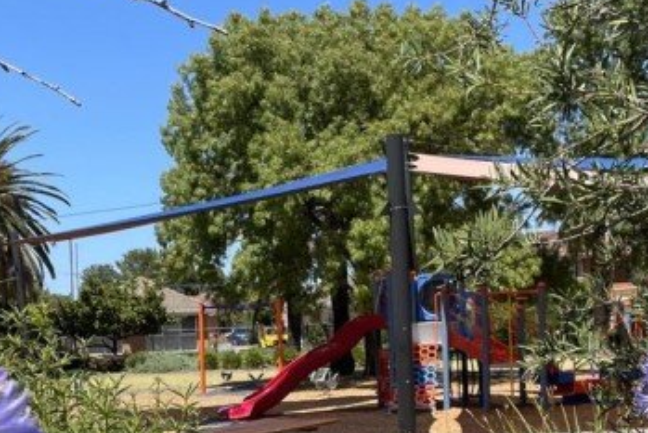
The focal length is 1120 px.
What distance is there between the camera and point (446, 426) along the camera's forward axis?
13.1 m

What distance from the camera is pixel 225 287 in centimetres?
2607

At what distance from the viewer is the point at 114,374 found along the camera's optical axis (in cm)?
344

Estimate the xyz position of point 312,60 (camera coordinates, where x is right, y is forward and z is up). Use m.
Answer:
(-0.24, 26.06, 3.54)

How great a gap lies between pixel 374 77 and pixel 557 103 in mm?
22545

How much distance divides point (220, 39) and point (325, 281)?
604cm

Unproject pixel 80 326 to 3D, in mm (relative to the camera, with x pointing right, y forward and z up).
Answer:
(-9580, 44158, -4344)

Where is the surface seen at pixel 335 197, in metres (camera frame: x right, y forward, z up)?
(0.25, 24.50, 0.39)

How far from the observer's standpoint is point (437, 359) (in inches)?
585

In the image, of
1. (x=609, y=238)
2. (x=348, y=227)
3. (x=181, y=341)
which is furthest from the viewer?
(x=181, y=341)

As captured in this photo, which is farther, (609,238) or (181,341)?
(181,341)

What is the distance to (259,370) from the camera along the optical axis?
121 ft

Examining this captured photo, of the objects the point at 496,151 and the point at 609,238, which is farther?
the point at 496,151

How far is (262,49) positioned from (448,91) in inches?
175

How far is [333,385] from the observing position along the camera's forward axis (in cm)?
2422

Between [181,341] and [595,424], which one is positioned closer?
[595,424]

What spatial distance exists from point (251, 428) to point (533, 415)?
8947 millimetres

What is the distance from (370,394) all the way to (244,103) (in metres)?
7.75

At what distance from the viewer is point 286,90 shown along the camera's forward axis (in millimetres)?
25838

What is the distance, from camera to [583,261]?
323 cm

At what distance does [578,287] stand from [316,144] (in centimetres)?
2241

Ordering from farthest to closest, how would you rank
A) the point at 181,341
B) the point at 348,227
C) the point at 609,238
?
the point at 181,341
the point at 348,227
the point at 609,238

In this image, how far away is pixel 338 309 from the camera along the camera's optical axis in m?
27.0
